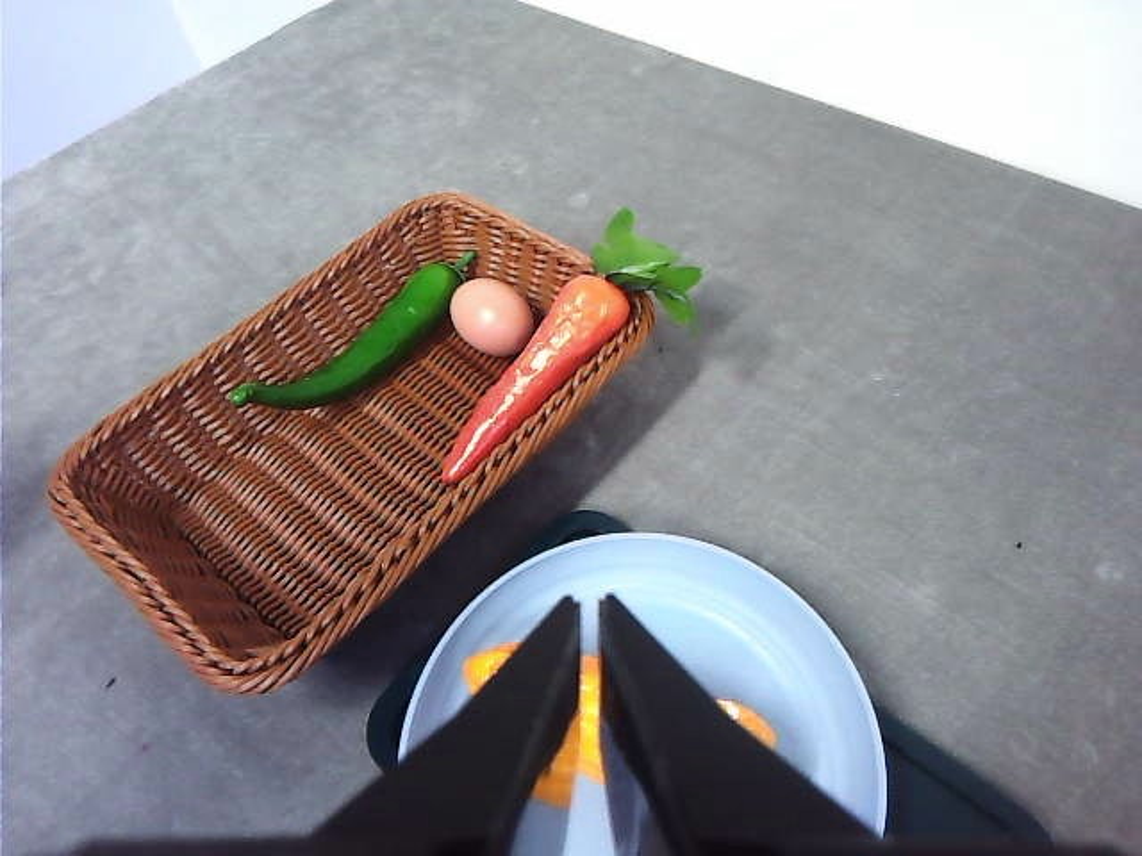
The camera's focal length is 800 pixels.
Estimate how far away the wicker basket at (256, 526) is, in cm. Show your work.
Real size ≈ 28.5 cm
Edge pixels: (136, 605), (547, 238)
Size in pixels = √((547 - 136)² + (605 - 238)²) = 551 px
Distance = focal length × real size / size in pixels = 800 × 28.5 / 551 = 41.4 cm
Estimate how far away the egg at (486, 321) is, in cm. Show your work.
Real size ≈ 4.1 cm
Edge pixels: (467, 341), (516, 292)
Size in pixels = √((516 - 467)² + (341 - 292)²) = 69 px
Distance = focal length × real size / size in pixels = 800 × 4.1 / 69 = 47.5 cm
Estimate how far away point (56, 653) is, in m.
0.414
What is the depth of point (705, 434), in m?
0.464
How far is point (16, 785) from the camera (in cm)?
37.4
